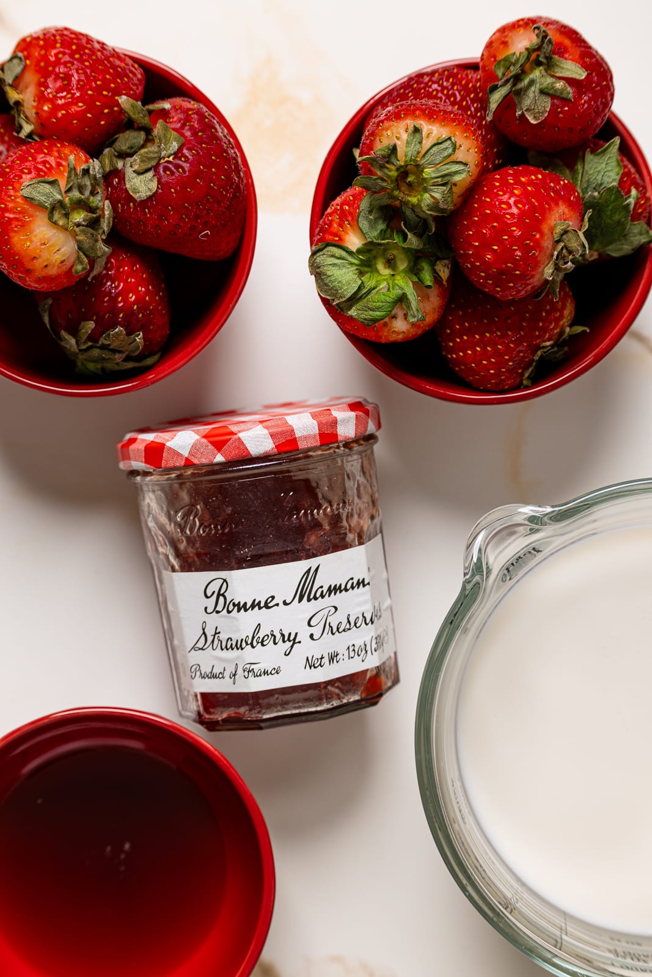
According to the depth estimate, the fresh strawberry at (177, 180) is 37.6 cm from the camera.
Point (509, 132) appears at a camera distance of 38.0 cm.
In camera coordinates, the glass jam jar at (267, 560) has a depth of 38.2 cm.
